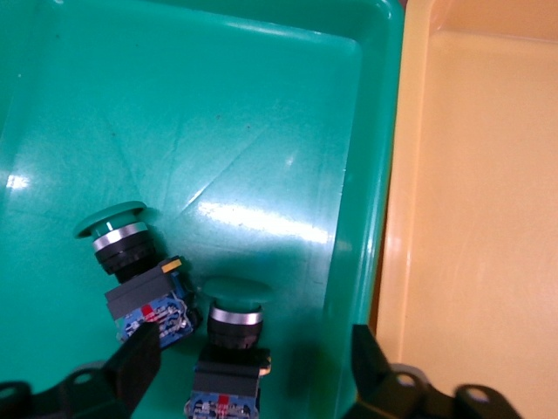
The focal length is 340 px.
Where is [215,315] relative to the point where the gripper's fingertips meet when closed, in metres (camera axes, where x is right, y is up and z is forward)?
(-0.022, 0.007, 0.007)

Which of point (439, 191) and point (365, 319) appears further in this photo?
point (439, 191)

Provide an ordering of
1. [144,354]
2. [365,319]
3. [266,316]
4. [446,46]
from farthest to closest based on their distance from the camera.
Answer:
[446,46] > [266,316] > [365,319] > [144,354]

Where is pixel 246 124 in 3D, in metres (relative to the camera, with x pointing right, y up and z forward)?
(-0.022, 0.054, 0.211)

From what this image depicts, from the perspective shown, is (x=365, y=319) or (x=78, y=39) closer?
(x=365, y=319)

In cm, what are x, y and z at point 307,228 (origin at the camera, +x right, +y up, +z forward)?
(1.6, -1.1, 20.6)

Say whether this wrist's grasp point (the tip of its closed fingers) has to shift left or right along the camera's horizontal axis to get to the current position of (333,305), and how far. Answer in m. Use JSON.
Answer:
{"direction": "right", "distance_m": 0.041}

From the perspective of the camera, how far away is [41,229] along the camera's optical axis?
0.200 metres

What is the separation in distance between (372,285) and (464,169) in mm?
100

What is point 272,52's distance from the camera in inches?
8.55

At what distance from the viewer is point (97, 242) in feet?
0.562

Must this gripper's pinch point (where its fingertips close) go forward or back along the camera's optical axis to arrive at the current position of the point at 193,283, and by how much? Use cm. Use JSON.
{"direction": "forward", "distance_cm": 3.6}

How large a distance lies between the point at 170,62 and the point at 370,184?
0.481ft

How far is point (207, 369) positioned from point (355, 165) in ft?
0.458

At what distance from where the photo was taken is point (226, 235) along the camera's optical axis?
204 mm

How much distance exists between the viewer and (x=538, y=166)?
0.703 ft

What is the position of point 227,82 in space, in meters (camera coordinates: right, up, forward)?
(-0.034, 0.082, 0.214)

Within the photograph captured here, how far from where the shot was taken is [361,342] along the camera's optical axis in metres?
0.132

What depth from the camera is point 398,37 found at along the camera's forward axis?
19.3 cm

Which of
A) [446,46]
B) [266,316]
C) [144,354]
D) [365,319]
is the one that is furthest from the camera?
[446,46]

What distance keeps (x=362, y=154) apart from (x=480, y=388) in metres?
0.135

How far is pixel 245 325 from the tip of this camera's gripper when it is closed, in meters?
0.010

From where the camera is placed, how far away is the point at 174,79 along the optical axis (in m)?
0.213

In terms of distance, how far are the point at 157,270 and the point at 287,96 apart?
130 mm

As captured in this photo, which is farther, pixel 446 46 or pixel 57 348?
pixel 446 46

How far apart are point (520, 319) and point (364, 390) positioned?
139 mm

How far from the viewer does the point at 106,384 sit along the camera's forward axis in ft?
0.348
